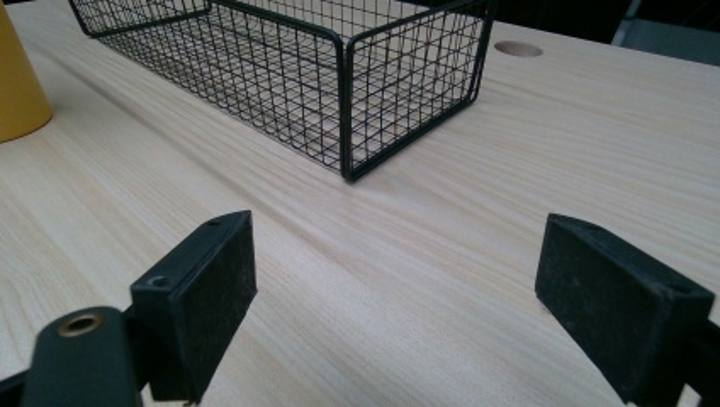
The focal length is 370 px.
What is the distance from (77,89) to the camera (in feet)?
0.962

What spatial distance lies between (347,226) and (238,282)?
11.0cm

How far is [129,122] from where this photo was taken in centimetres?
25.4

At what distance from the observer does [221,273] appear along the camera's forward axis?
0.066m

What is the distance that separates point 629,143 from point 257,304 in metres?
0.255

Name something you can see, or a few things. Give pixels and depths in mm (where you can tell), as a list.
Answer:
- cup (17,83)
- basket (340,68): 162 mm

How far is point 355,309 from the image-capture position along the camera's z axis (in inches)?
5.77

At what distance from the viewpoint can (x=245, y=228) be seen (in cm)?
7.7

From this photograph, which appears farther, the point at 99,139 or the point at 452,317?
the point at 99,139

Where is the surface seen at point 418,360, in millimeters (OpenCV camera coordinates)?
(21, 56, 131)

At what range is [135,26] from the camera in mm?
404

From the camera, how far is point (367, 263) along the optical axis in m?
0.164

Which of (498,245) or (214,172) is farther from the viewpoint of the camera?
(214,172)

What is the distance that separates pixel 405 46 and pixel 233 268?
1.210 feet

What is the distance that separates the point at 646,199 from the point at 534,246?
84 mm

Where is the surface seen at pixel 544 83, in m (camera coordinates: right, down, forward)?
(0.160, -0.103, 0.318)

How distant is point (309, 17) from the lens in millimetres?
459

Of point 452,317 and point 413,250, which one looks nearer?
point 452,317
